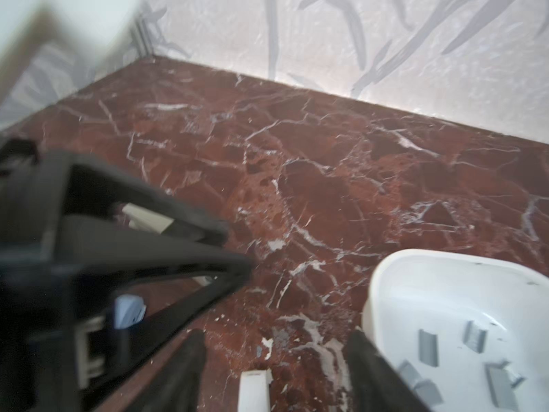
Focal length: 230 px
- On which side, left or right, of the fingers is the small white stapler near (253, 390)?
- Left.
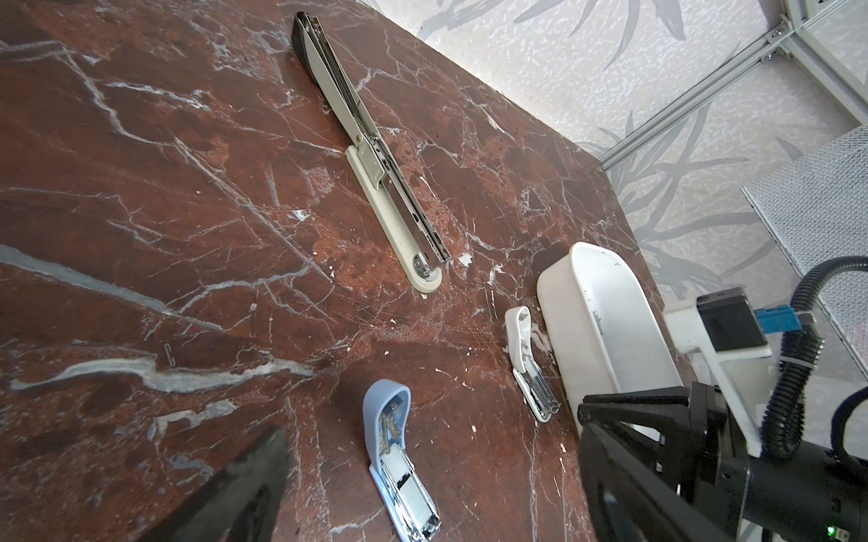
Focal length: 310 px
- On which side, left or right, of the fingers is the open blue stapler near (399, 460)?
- Left.
